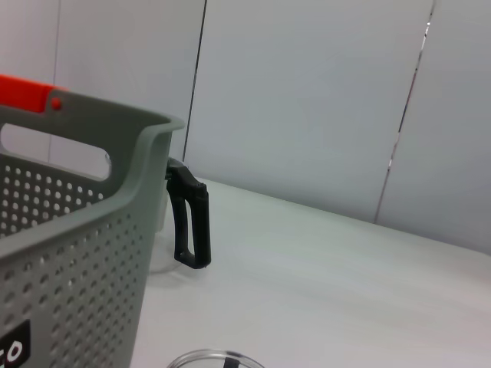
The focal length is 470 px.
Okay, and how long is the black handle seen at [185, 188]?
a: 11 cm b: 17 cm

a

